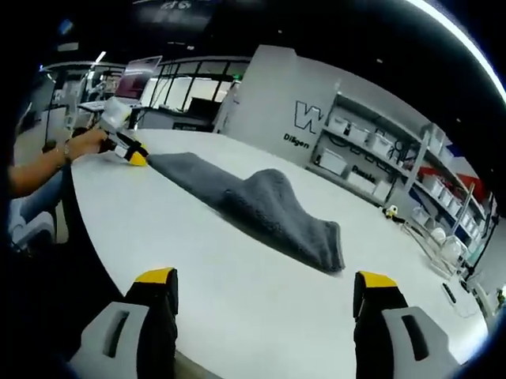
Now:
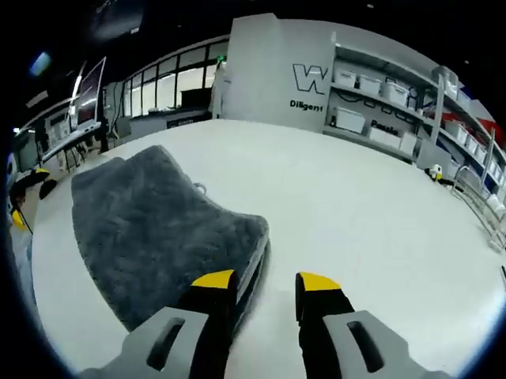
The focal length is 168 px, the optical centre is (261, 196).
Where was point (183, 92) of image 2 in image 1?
[193, 98]
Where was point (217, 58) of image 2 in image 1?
[233, 76]
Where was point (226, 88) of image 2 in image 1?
[233, 108]
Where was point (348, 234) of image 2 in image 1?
hidden
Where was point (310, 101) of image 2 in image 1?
[302, 138]
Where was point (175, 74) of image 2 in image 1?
[191, 78]
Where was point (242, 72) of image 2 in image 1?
[251, 97]
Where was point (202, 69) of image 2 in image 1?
[217, 82]
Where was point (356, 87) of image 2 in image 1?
[346, 133]
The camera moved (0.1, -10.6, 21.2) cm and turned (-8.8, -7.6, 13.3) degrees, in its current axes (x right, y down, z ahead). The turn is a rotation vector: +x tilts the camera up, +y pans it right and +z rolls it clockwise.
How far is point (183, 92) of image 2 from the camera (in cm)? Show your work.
Same point in image 1: (193, 98)
Lens distortion: too large to triangulate
Estimated depth ≈ 311.2 cm
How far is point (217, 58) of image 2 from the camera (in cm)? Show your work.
Same point in image 1: (233, 76)
Lens distortion: too large to triangulate
Estimated depth ≈ 265.5 cm
